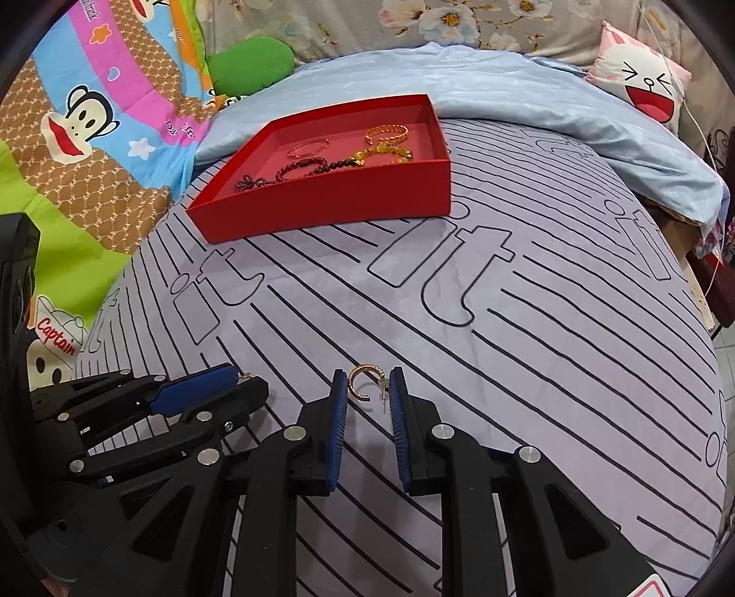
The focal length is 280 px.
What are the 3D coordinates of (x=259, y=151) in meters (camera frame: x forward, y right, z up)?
(0.337, -0.154, 0.223)

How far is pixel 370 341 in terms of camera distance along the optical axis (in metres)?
0.166

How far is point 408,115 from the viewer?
1.102 feet

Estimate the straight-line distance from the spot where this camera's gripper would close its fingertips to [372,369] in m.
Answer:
0.026

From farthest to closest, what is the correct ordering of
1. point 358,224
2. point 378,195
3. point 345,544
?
1. point 358,224
2. point 378,195
3. point 345,544

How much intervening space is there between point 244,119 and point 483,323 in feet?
1.913

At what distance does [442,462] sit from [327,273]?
6.22 inches

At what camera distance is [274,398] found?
0.157 meters

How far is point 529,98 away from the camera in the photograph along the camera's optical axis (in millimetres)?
324

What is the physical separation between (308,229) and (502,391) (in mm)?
196

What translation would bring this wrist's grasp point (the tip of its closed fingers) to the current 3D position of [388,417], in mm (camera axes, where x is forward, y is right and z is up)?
(10, 9, -20)

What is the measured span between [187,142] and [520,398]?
2.317 feet

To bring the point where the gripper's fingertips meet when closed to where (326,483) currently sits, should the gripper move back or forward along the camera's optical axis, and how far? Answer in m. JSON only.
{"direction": "back", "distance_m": 0.064}

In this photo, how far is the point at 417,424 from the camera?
8.5cm

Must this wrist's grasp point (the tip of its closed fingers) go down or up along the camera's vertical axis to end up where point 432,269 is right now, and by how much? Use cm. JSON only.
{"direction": "up", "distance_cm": 6.3}

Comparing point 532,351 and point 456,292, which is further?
point 456,292

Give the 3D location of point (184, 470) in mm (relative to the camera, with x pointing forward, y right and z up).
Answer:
(57, -51, -44)

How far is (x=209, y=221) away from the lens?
23.3 cm

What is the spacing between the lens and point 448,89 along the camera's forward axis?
0.361 meters

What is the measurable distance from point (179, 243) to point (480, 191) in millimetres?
337

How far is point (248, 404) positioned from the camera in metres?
0.132

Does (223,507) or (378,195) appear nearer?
(223,507)

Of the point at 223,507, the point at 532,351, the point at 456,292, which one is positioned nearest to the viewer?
the point at 223,507

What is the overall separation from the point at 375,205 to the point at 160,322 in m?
0.222

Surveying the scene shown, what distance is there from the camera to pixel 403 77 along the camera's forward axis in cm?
45.1

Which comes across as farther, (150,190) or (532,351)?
(150,190)

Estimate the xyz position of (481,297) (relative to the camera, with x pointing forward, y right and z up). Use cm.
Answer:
(16.8, 7.0, 0.7)
